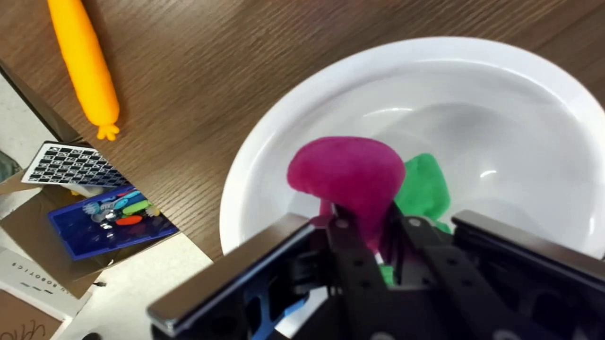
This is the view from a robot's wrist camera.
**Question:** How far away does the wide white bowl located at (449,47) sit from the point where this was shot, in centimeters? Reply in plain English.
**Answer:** The wide white bowl located at (449,47) lies at roughly 14.2 centimeters from the camera.

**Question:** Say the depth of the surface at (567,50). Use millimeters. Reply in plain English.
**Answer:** The distance between the lens and the surface at (567,50) is 210 millimeters.

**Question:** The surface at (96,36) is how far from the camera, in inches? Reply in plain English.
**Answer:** Seen from the camera, the surface at (96,36) lies at a depth of 8.4 inches.

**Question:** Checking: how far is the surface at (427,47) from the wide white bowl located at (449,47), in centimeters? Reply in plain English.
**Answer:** The surface at (427,47) and the wide white bowl located at (449,47) are 0.9 centimeters apart.

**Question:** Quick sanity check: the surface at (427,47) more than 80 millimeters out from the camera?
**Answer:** yes

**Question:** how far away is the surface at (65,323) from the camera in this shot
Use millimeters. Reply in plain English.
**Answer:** The estimated depth of the surface at (65,323) from the camera is 1152 millimeters.

